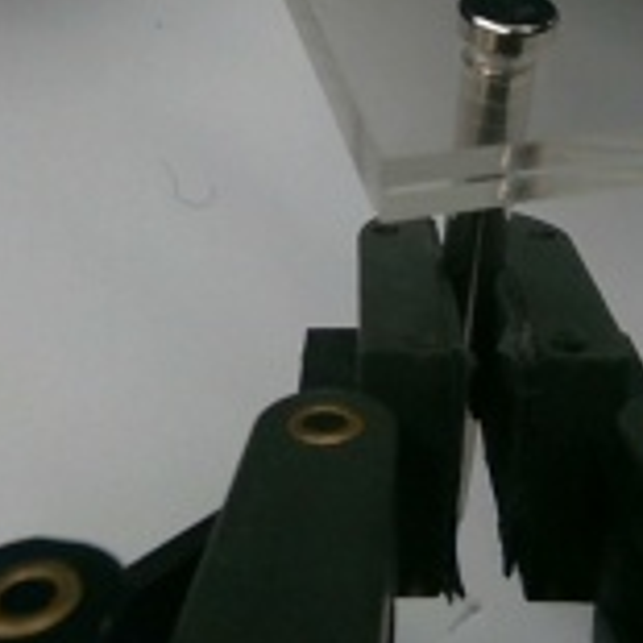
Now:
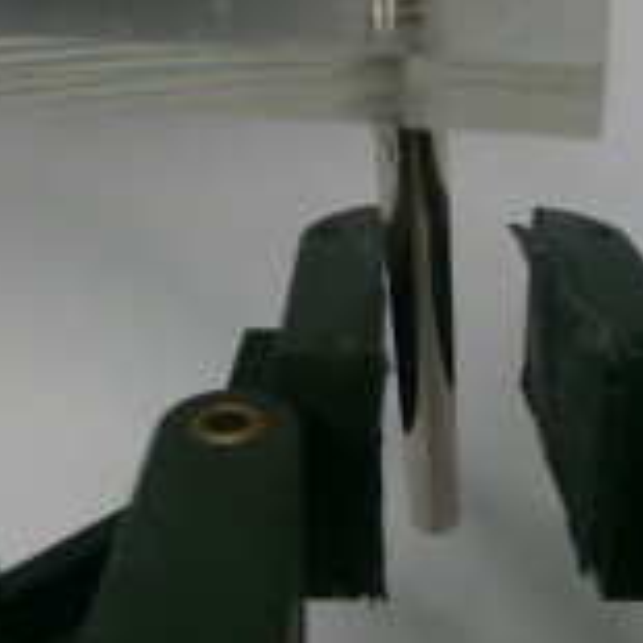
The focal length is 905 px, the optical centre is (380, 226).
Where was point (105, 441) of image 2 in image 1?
hidden
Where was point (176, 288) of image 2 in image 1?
hidden
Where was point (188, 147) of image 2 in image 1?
hidden
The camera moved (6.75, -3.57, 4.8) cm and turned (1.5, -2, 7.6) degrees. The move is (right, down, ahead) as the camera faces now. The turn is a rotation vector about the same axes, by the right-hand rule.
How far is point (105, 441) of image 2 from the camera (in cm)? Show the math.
In image 1: hidden, so can't triangulate
Depth ≈ 13.8 cm
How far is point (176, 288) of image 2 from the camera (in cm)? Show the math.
In image 1: hidden, so can't triangulate
Depth ≈ 15.4 cm
